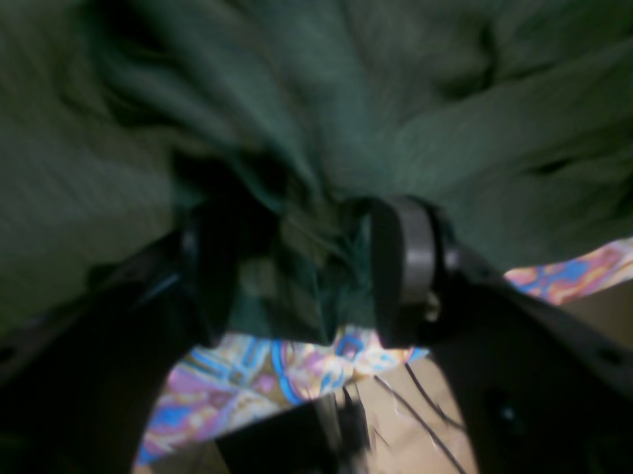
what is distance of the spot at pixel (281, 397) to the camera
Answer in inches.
Its depth is about 7.7 inches.
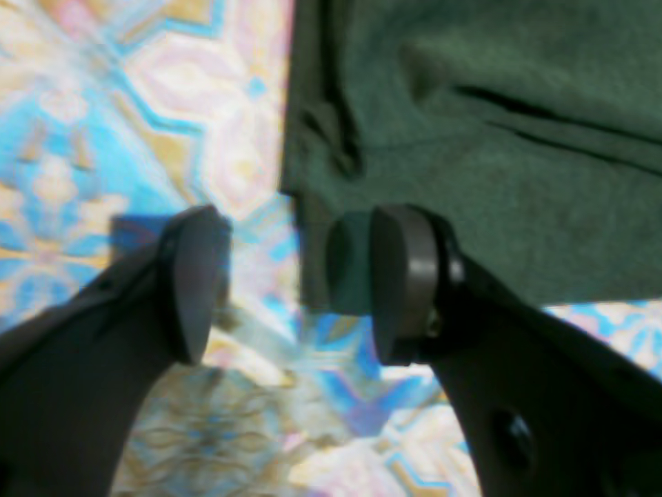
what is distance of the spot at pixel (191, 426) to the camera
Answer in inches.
Its depth is about 5.5 inches.
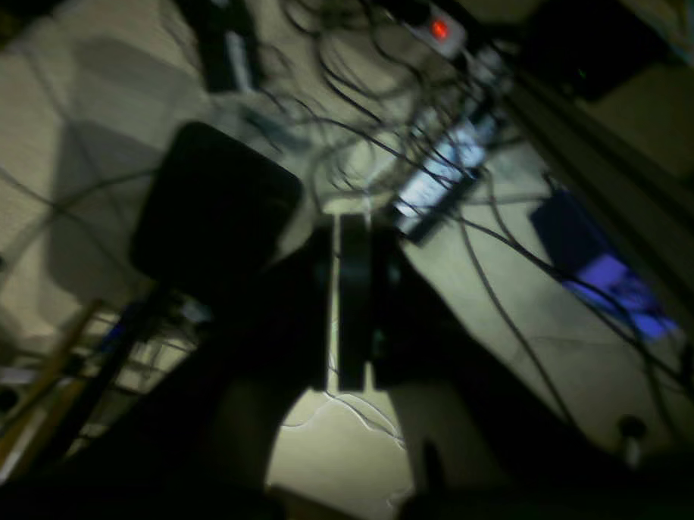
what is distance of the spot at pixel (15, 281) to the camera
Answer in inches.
Its depth is about 42.1 inches.
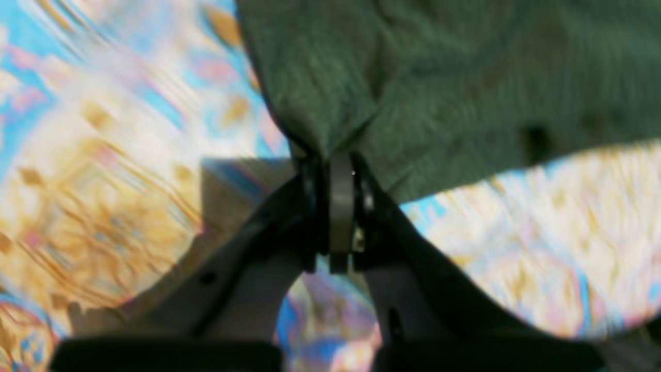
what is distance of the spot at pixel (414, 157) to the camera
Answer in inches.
Its depth is about 4.6 inches.
